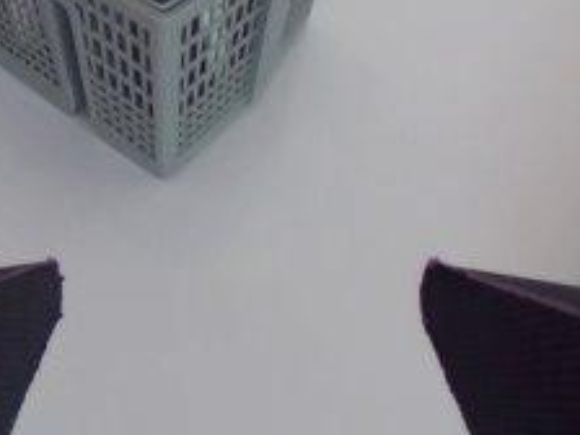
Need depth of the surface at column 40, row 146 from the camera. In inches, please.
That's 11.0 in.
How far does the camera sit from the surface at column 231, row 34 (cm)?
It's about 23.1 cm away.
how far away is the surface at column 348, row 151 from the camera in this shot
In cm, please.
Depth: 30.8 cm.
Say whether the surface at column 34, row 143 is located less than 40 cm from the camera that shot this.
Yes
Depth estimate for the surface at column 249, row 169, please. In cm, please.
It's about 29.4 cm away.
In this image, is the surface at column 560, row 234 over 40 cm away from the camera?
No
